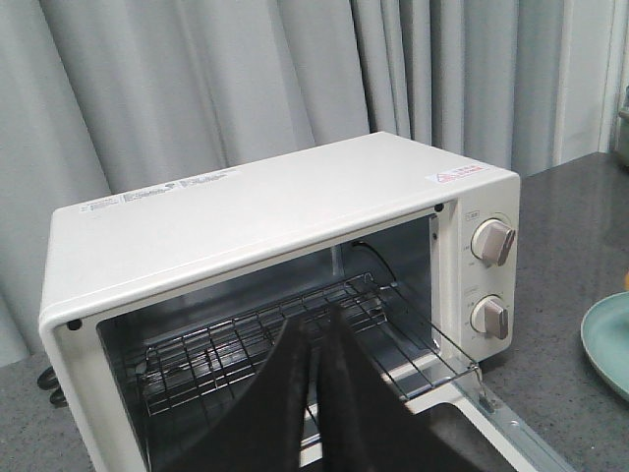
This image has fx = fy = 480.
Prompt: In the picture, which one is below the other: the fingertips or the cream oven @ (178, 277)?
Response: The fingertips

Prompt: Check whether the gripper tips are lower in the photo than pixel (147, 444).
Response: No

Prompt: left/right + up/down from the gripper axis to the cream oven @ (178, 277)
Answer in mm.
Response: Left by 81 mm and down by 67 mm

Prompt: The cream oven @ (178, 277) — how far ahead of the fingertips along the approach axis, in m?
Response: About 0.169 m

